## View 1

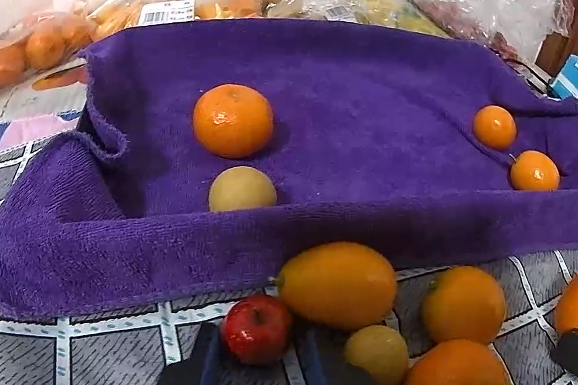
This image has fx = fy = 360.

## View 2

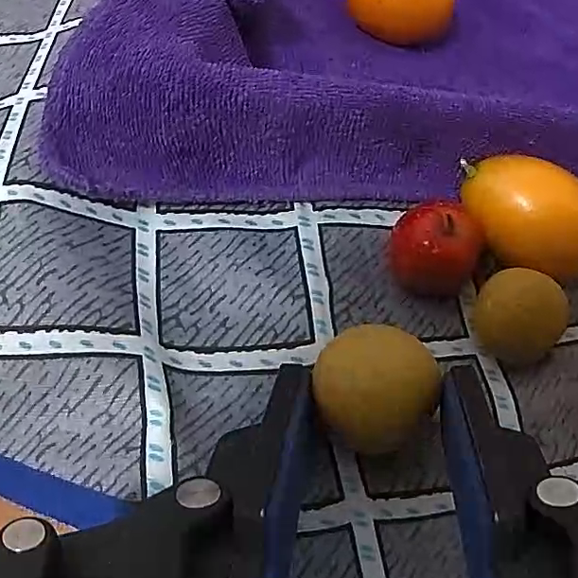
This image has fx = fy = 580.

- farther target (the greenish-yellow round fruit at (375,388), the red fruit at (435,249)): red fruit
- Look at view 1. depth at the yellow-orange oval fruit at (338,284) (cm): 11.3
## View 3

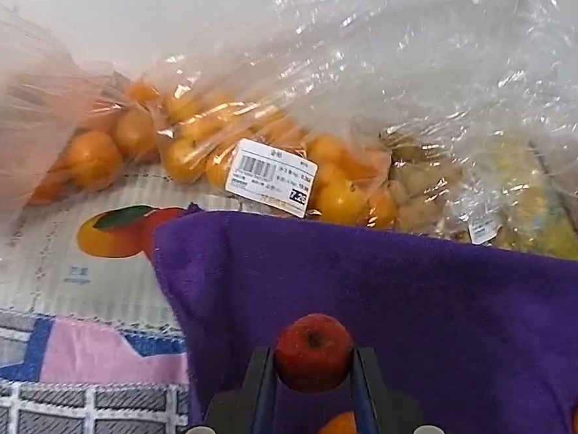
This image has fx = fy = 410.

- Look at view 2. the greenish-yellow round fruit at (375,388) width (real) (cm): 2.6
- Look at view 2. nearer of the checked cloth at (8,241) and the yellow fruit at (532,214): checked cloth
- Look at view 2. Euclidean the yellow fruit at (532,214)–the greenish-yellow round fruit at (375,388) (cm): 6.4
